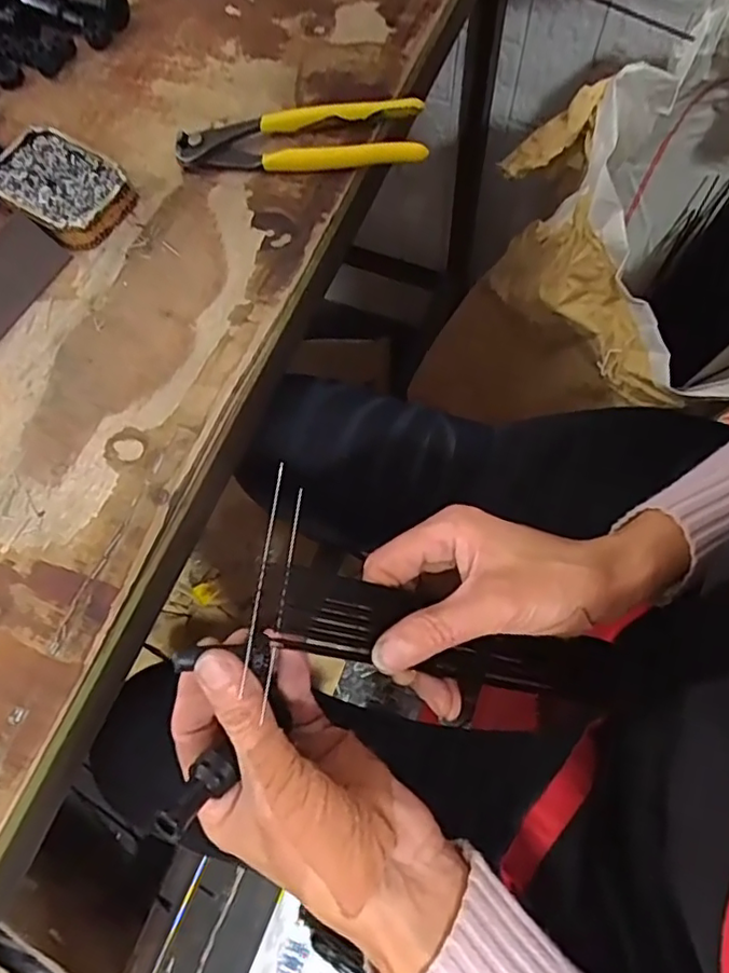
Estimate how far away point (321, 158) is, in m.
0.408
